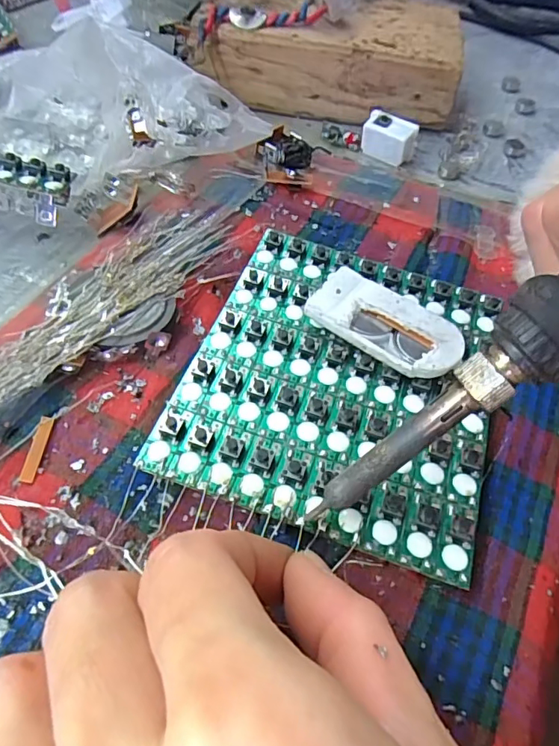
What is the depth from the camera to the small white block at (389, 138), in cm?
26.5
